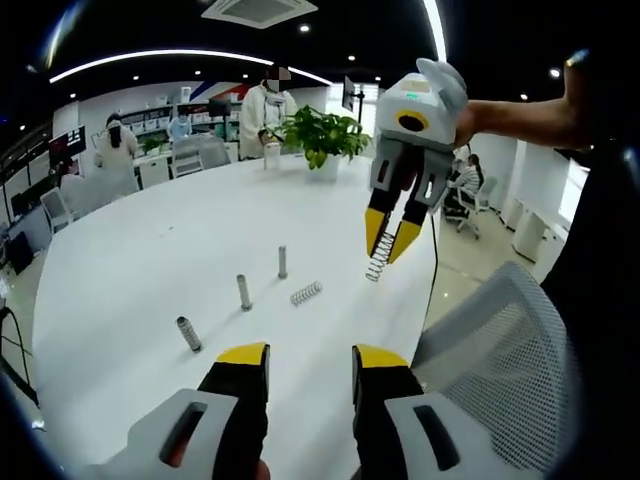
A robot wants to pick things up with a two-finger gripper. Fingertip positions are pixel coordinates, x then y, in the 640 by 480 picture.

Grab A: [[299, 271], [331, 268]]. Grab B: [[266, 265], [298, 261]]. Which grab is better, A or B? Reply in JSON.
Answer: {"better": "B", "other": "misses"}

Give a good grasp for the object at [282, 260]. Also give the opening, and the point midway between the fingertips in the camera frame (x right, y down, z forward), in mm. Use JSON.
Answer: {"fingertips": [[265, 261], [299, 265]], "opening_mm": 56, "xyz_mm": [-51, 22, 336]}

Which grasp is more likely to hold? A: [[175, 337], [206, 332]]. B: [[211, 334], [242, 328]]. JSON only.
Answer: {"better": "A", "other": "misses"}

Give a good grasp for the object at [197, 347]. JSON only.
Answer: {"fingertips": [[178, 343], [202, 329]]}

